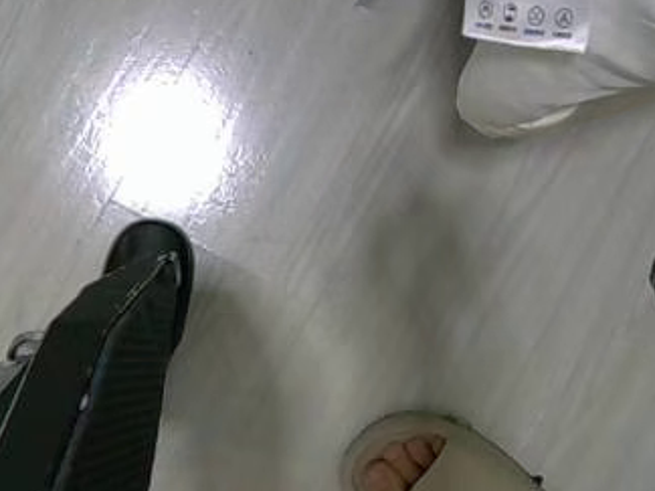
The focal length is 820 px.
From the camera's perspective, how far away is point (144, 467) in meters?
0.093

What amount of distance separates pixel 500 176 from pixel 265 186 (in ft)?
0.645

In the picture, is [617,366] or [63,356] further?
[617,366]

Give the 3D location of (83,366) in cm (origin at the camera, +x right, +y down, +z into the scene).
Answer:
(-2.4, 1.2, 8.5)

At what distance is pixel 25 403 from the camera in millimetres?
81

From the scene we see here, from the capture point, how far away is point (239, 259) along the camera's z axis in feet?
2.213

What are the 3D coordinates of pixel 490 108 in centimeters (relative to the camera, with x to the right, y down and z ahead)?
(7.8, -6.6, 38.7)

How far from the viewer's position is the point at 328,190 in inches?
26.66

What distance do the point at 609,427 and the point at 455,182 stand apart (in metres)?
0.247

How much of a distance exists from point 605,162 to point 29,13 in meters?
0.495

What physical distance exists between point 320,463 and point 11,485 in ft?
2.089

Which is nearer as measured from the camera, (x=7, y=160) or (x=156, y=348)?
(x=156, y=348)

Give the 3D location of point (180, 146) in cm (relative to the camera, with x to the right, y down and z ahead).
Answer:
(-11.8, -8.1, 66.5)

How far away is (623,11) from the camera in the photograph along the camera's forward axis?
0.930 feet

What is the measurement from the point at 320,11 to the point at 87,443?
637 millimetres

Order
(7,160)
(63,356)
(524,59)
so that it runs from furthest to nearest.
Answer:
(7,160) → (524,59) → (63,356)

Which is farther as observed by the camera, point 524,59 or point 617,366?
point 617,366

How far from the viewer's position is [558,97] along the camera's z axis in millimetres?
348

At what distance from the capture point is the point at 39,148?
0.658 m

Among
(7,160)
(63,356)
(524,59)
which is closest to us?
(63,356)

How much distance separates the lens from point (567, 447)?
0.707 meters

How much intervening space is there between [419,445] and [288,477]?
0.110 meters

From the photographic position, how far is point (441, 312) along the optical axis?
691mm
